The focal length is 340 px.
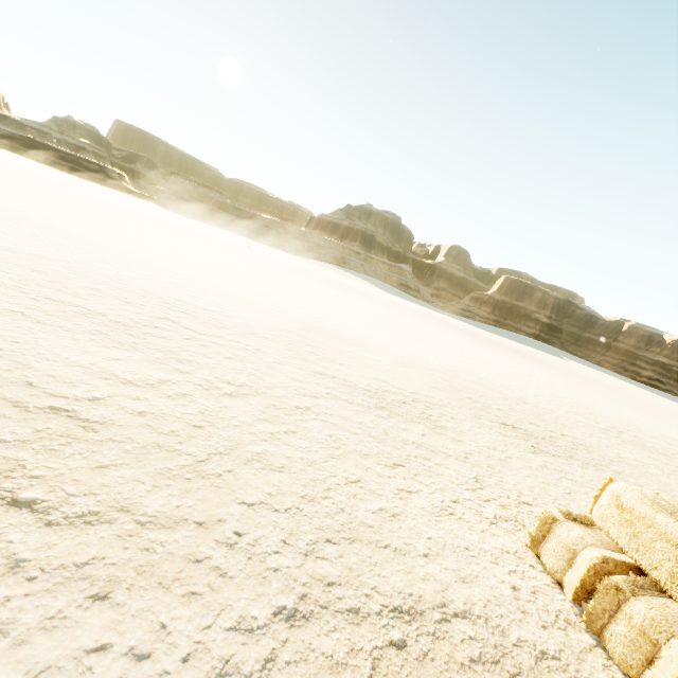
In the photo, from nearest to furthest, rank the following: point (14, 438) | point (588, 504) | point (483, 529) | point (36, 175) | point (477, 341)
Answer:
point (14, 438), point (483, 529), point (588, 504), point (477, 341), point (36, 175)

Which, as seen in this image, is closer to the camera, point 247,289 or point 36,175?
point 247,289

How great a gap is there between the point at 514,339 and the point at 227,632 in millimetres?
82498

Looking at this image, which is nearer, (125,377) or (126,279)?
(125,377)

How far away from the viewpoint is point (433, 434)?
4.63 meters

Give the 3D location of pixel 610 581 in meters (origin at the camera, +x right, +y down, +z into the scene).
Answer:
(1.76, 1.57, 2.20)

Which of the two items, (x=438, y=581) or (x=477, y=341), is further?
(x=477, y=341)

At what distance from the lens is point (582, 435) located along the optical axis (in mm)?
7805

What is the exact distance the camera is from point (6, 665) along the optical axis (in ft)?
3.86

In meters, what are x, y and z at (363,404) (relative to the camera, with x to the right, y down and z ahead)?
(0.35, 0.92, 4.80)

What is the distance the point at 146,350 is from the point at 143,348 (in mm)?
63

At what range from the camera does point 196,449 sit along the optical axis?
2.61 meters

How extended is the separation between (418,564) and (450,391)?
547cm

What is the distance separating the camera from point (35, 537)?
160 cm

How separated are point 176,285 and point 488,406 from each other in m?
7.51

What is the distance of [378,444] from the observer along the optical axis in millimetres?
3779

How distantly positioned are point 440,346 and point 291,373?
35.4 ft

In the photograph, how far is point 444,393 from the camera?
7.03 metres

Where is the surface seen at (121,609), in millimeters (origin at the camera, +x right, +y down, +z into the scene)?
(-932, 1159, 1451)

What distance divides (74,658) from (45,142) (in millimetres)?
114091

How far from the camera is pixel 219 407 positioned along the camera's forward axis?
10.9ft

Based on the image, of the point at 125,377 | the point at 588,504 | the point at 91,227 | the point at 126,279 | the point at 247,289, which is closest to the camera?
the point at 125,377

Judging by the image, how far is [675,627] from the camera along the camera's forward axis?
194 cm
